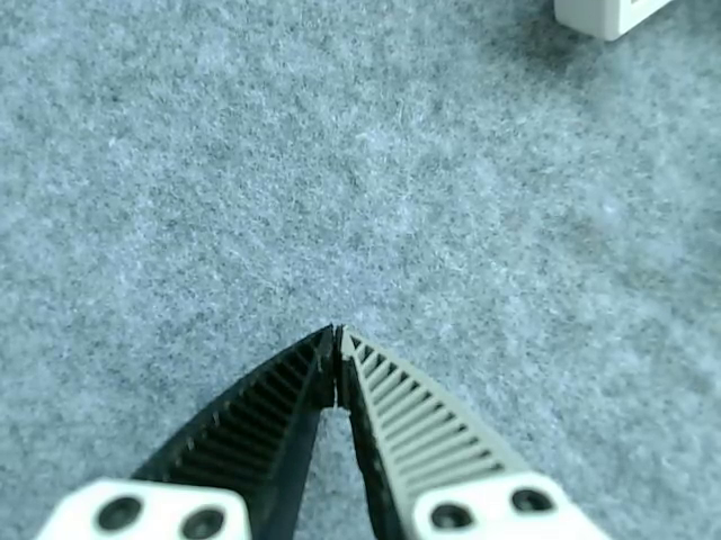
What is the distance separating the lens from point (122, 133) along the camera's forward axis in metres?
0.135

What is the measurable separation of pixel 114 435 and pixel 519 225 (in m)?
0.117

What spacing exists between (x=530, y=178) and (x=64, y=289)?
0.124m

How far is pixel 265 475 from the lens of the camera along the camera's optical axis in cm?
8.3

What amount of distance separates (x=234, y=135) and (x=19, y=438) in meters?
0.096

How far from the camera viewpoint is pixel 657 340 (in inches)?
5.10

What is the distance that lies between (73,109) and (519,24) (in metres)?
0.120

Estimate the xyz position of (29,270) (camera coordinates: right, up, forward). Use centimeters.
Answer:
(-8.7, 0.0, 13.3)

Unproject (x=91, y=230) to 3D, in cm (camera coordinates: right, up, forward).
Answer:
(-7.0, 1.0, 13.4)

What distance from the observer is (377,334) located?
0.428 feet

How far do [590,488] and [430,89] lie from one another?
4.32 inches

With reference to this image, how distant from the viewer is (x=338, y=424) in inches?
5.07

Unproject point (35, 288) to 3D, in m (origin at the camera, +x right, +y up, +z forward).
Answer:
(-0.085, -0.005, 0.133)

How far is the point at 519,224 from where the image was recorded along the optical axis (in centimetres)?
13.2

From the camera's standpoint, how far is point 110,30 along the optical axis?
137 mm

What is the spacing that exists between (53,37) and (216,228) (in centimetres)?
6.9

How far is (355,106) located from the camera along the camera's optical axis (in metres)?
0.134

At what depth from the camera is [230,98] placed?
0.135 m
